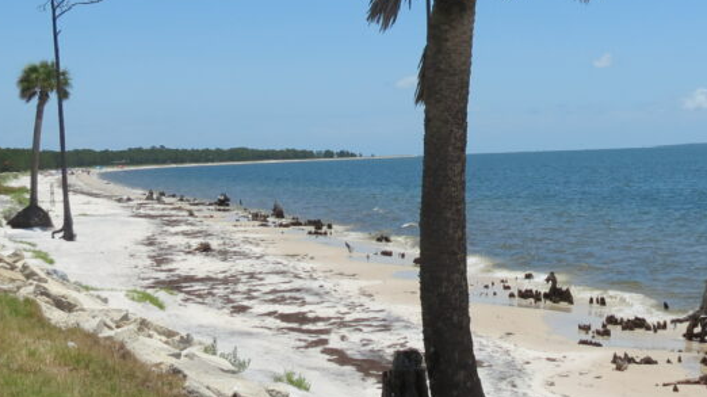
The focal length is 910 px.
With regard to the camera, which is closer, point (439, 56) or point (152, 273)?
point (439, 56)

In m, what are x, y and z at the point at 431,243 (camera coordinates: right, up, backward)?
(0.70, -0.40, -8.09)

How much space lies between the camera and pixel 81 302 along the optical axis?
16.4 meters

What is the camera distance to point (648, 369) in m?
16.2

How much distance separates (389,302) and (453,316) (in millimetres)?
15256

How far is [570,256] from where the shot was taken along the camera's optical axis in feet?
112

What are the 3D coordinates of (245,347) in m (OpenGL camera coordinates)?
(-1.78, -2.52, -15.91)

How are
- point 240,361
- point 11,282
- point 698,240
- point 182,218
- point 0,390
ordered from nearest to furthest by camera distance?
point 0,390
point 240,361
point 11,282
point 698,240
point 182,218

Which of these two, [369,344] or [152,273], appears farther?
[152,273]

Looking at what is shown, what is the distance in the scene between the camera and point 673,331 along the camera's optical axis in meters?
19.7

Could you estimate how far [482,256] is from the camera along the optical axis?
35.7 m

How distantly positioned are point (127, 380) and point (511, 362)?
361 inches

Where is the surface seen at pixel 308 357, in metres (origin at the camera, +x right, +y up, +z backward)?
(-0.75, -2.75, -16.15)

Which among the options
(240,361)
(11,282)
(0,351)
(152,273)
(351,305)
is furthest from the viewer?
(152,273)

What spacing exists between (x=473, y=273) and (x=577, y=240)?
1079 centimetres

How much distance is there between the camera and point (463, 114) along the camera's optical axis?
806 cm

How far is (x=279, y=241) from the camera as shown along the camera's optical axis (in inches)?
1656

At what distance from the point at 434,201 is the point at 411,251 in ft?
98.5

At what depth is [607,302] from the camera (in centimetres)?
2366

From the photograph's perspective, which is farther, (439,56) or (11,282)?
(11,282)

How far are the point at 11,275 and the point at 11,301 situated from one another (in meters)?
5.06

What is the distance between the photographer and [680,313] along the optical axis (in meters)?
21.9

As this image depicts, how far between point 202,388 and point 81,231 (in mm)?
36357
